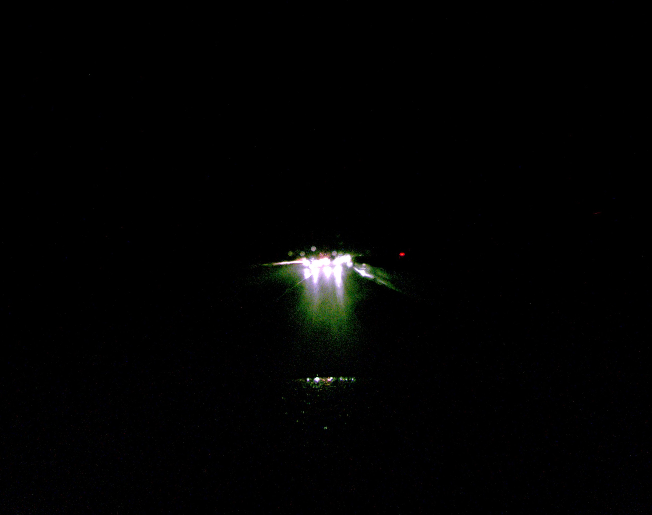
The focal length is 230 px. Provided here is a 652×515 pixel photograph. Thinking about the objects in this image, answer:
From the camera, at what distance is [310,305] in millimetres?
8037

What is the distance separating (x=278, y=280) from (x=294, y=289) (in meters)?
5.58

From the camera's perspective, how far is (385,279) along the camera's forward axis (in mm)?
13092

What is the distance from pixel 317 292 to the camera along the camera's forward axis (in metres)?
11.0

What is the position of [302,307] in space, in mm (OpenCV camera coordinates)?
(-831, 1618, 7767)

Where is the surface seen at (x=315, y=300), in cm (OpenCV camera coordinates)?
(-47, 159, 910)

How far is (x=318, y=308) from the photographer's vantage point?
7.51m

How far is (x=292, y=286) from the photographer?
528 inches

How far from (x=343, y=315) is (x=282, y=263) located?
54.2m

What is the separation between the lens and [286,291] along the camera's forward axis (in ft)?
38.9

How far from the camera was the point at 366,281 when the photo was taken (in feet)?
49.1

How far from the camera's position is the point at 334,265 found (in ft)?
143

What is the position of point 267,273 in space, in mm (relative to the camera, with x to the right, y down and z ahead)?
(-6539, 1525, 25052)

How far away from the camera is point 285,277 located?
66.6ft
